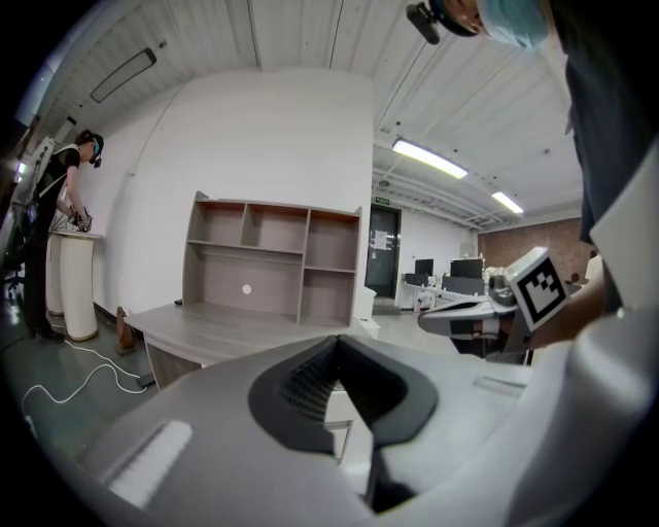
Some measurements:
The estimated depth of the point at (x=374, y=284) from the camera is 12.0 feet.
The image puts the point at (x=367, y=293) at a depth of 4.1 feet.
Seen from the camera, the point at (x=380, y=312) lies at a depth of 10.9 feet.
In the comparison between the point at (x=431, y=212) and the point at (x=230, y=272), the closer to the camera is the point at (x=230, y=272).
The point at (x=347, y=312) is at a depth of 2.5 feet.
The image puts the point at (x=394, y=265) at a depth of 12.0 feet.
